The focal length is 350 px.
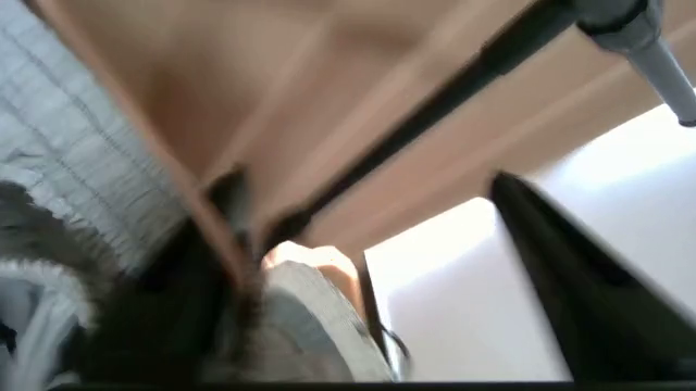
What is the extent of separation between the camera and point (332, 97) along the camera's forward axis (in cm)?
51.1

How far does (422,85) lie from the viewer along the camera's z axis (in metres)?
0.533

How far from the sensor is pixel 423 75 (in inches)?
20.20

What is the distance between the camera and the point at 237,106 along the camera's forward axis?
490 mm

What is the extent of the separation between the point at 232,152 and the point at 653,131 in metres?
0.862

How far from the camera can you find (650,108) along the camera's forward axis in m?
0.743

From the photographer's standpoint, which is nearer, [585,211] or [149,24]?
[149,24]

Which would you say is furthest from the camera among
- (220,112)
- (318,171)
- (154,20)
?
(318,171)

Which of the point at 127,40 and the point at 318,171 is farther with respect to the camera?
the point at 318,171

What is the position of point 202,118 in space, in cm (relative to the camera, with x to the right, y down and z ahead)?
(-20.3, -11.0, 49.5)

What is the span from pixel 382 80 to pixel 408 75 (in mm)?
39

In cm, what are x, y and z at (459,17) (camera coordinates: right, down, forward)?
(13.8, -22.2, 43.6)

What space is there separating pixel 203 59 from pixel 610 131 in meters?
0.861

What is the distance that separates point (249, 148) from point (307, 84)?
0.162m

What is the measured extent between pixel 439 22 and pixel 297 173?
36.0cm

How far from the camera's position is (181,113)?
0.475 m

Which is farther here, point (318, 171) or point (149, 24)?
point (318, 171)

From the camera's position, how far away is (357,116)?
56.5cm

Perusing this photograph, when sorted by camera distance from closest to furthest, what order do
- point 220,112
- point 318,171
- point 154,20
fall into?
1. point 154,20
2. point 220,112
3. point 318,171

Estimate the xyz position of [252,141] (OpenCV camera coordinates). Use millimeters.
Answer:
(-150, -88, 563)

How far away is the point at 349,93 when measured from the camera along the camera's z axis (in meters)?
0.514

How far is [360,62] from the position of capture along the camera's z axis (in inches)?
18.31

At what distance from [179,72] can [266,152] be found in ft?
0.674
